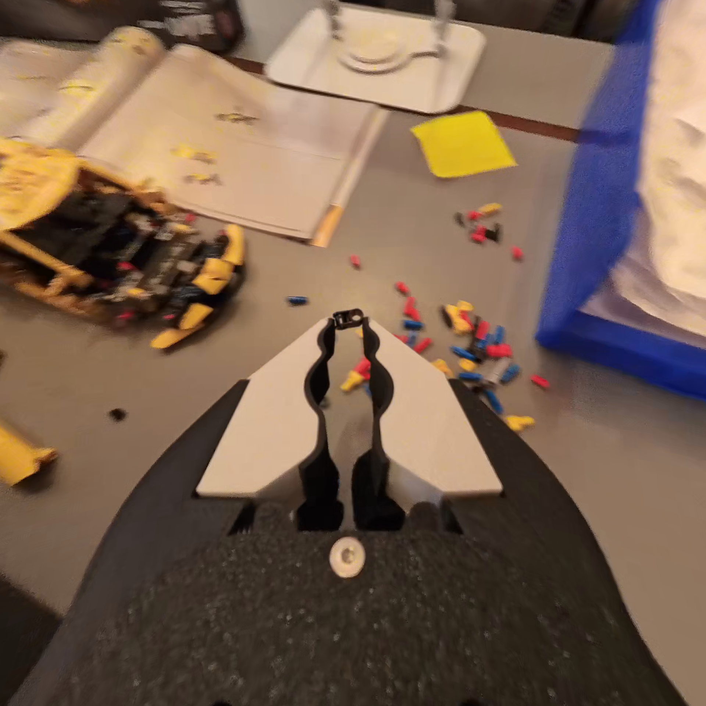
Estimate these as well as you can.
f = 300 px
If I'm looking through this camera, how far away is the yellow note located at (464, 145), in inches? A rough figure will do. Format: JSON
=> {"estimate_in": 11}
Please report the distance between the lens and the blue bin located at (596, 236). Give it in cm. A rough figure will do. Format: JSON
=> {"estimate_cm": 16}
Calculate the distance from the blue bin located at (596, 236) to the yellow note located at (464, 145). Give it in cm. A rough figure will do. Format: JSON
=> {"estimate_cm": 19}
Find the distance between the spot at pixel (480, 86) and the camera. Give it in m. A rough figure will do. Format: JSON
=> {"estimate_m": 0.32}
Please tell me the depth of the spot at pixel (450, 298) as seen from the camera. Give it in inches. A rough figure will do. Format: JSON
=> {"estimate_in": 9}
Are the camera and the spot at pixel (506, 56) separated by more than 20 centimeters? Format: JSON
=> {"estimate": true}
